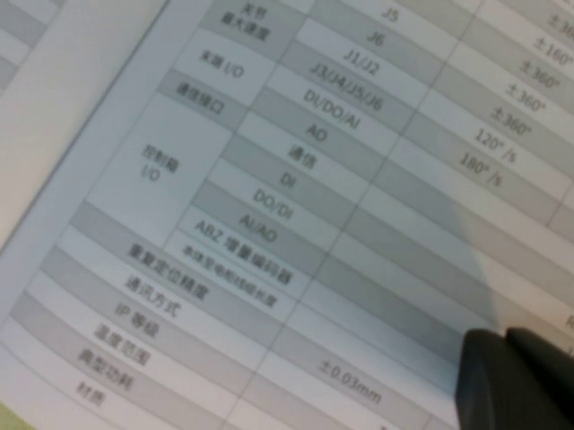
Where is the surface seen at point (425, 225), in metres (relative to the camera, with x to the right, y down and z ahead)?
(0.031, 0.000, 0.121)

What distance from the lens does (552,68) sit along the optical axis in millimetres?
123

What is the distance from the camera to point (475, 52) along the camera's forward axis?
4.86 inches

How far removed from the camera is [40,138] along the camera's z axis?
129 millimetres

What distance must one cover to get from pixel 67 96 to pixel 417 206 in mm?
85

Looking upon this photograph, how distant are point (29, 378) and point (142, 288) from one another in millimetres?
33

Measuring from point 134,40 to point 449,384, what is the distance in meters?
0.106

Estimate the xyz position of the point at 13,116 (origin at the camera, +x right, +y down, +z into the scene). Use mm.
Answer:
(-65, -26, 131)

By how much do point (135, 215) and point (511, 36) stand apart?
0.094 m

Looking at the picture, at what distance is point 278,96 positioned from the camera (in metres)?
0.124

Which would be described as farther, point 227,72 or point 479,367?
point 227,72

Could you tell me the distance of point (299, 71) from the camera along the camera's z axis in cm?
12.5

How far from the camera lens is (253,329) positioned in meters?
0.120

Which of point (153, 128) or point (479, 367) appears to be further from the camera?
point (153, 128)

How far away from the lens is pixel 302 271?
0.395 feet

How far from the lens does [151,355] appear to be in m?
0.121

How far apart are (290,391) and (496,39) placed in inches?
3.58

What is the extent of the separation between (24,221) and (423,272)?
9.2 centimetres

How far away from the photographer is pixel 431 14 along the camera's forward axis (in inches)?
4.91

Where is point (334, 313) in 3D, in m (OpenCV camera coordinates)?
(0.011, 0.019, 0.119)
